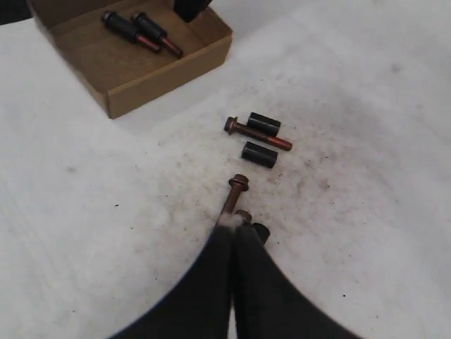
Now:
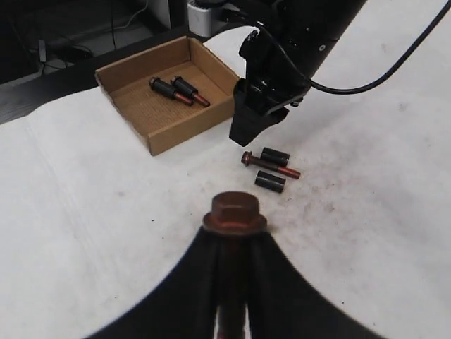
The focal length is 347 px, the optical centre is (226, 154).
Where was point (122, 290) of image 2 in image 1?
[84, 298]
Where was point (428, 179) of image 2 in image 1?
[422, 152]
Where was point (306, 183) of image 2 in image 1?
[298, 155]
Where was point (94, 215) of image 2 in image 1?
[37, 199]
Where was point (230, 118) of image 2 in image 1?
[209, 72]
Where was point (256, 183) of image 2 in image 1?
[243, 156]
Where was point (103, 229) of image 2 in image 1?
[50, 217]
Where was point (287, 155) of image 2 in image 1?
[278, 123]
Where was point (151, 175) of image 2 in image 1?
[110, 145]
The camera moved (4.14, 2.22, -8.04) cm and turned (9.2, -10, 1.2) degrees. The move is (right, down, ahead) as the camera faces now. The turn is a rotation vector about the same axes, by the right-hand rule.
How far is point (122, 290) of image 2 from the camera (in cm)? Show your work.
Match in image 1: (84, 298)
Lens distortion: small
With the camera's turn undone = (84, 298) rotated by (-9.2, 10, -1.2) degrees = (146, 361)
Shift in y = 361 - 290 = 71 px
Pixels from centre = 361 - 154 = 207 px
Depth = (focal length * move down - pixels from centre * move ahead) / shift = (347 * 2.22 - 207 * (-8.04)) / 71 = (770.34 - (-1664.28)) / 71 = 2434.62 / 71 = 34.3 cm
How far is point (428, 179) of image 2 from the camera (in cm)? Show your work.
Match in image 1: (422, 152)
Lens distortion: small
With the camera's turn undone = (422, 152) rotated by (-9.2, 10, -1.2) degrees = (515, 206)
Shift in x = 515 - 428 = 87 px
Pixels from centre = 515 - 226 = 289 px
Depth = (focal length * move right - pixels from centre * move ahead) / shift = (347 * 4.14 - 289 * (-8.04)) / 87 = (1436.58 - (-2323.56)) / 87 = 3760.14 / 87 = 43.2 cm
